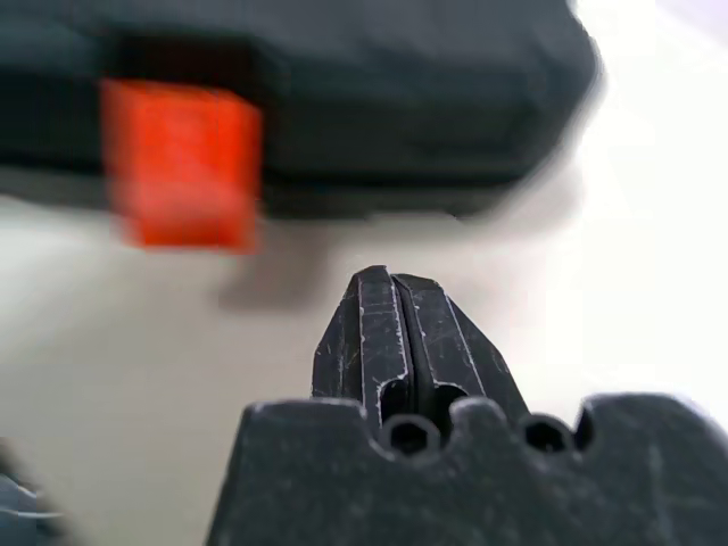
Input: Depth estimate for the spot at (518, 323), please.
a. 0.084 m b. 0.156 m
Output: b.
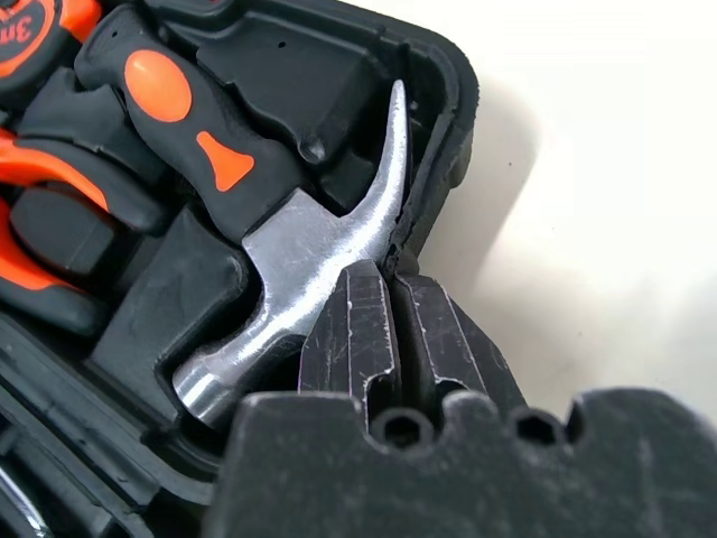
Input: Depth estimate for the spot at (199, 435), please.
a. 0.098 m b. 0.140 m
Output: a.
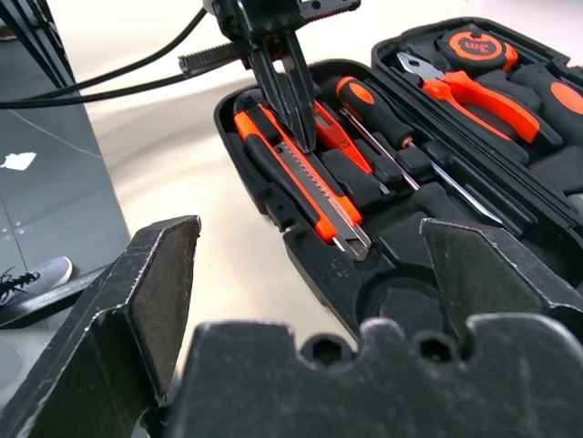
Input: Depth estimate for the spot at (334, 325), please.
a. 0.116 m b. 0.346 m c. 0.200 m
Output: c.
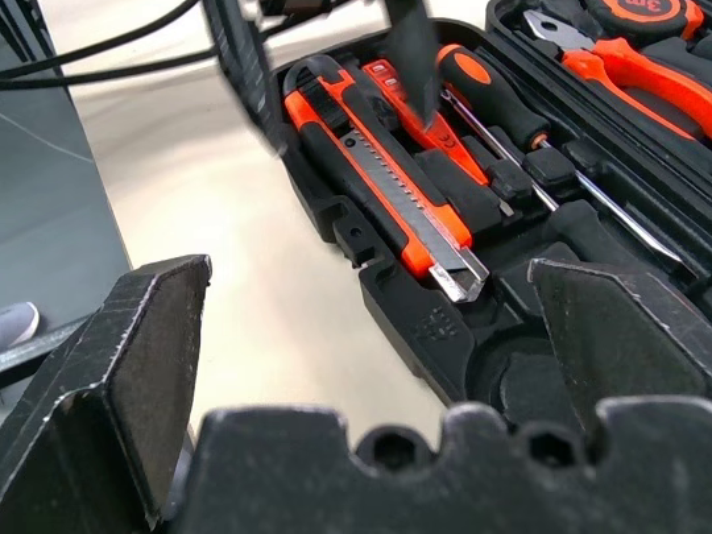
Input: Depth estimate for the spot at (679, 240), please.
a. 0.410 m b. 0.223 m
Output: b.
